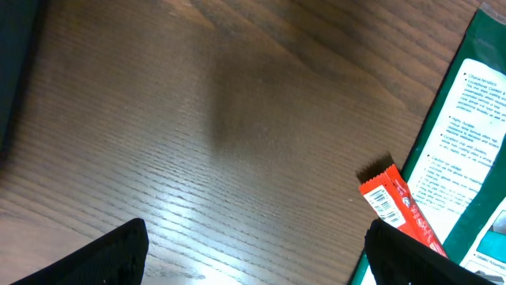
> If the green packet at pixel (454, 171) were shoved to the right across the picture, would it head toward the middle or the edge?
the edge
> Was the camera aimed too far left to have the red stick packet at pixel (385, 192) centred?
yes
